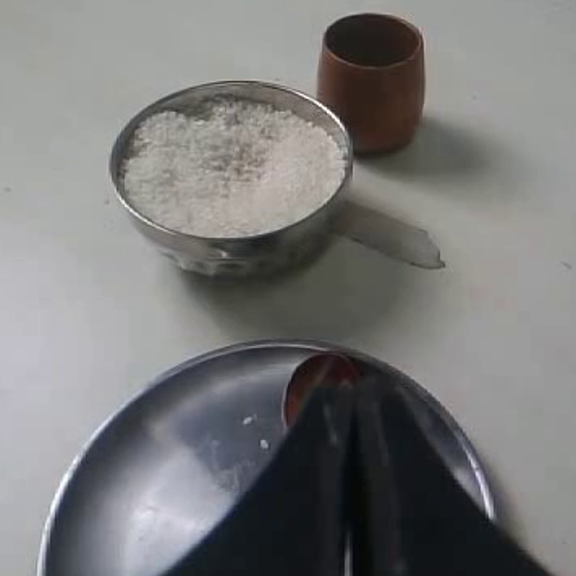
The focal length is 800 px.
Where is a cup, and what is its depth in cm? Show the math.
Position in the image: (392, 68)
Opposite edges: (371, 13), (371, 152)
Span in pixels = 152 - 13 = 139 px
True span ≈ 9.5 cm
Distance from the camera = focal length * true span / span in pixels = 800 * 9.5 / 139 = 54.7 cm
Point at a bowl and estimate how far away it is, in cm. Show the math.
Position in the image: (220, 258)
Opposite edges: (112, 178), (350, 178)
Span in pixels = 350 - 112 = 238 px
True span ≈ 13.3 cm
Distance from the camera = focal length * true span / span in pixels = 800 * 13.3 / 238 = 44.7 cm
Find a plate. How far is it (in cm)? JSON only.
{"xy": [162, 470], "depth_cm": 38.5}
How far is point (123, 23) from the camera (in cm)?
66.5
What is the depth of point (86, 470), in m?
0.375
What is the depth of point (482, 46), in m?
0.655
